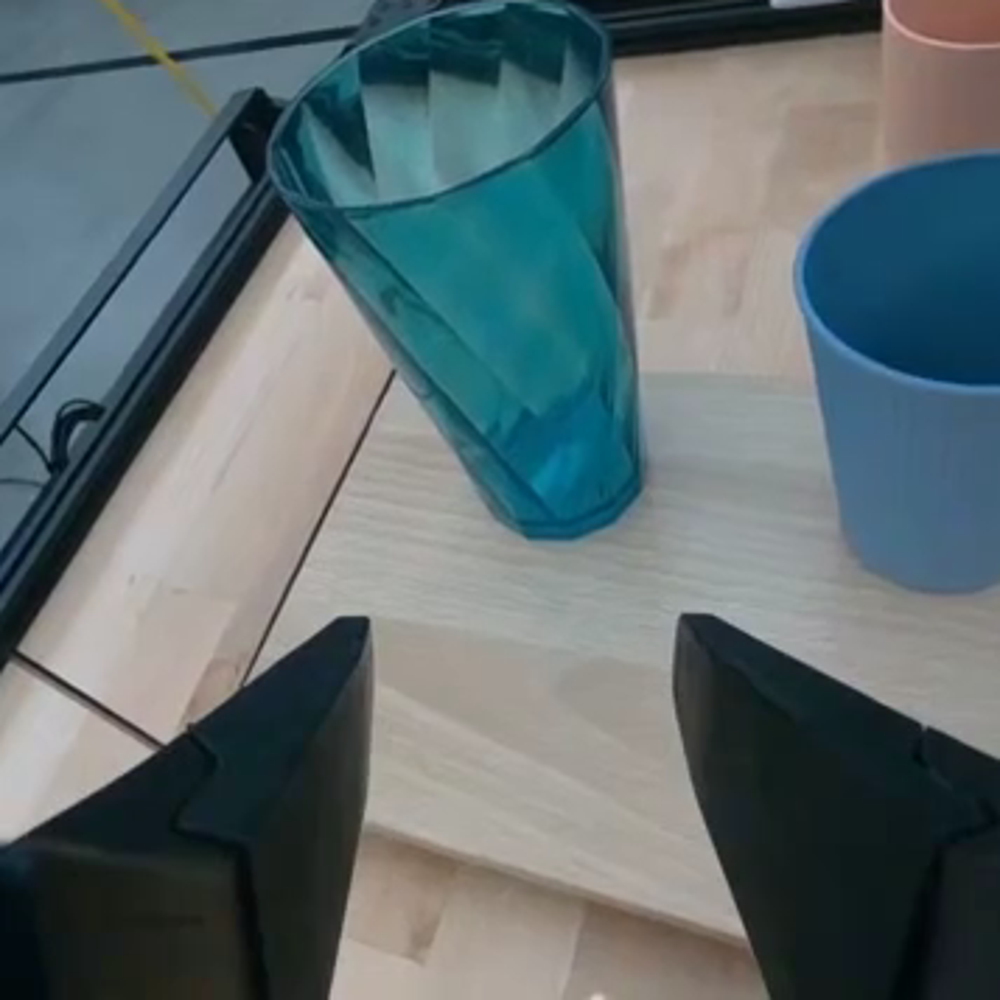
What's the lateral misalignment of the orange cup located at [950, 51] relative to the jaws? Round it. right: 6 in
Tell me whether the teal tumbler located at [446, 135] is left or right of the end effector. left
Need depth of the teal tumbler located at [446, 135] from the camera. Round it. ~10 in
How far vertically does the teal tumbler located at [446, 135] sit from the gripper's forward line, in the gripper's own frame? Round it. up: 3 in
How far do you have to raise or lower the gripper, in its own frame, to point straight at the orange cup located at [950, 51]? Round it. up: 4 in
